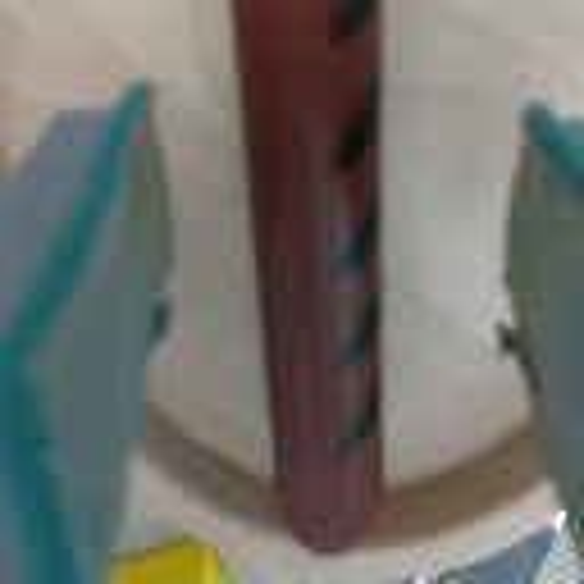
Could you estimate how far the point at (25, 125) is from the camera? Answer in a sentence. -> It's about 88 millimetres away.
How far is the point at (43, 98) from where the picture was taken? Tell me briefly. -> About 87 millimetres from the camera.
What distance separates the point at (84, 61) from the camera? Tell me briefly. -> Depth: 86 millimetres.
